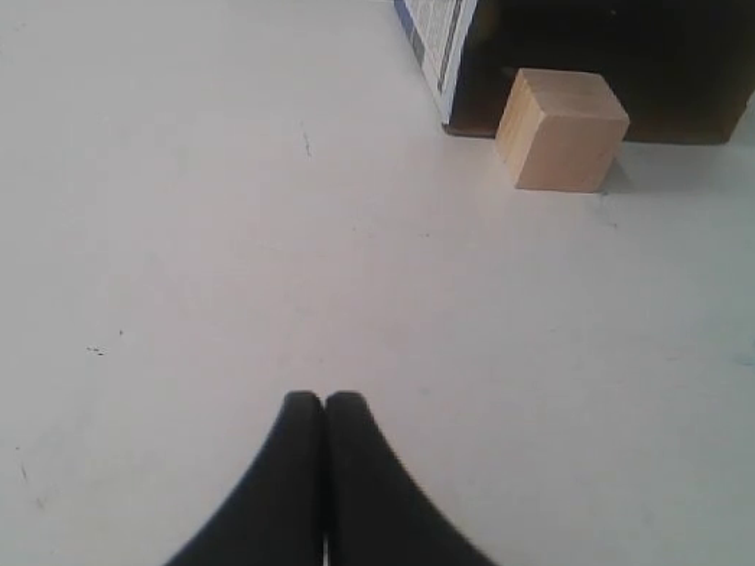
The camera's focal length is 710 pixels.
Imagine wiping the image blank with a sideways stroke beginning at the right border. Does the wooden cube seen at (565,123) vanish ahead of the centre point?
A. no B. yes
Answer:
B. yes
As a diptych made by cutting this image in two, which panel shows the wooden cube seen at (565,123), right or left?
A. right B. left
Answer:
A. right
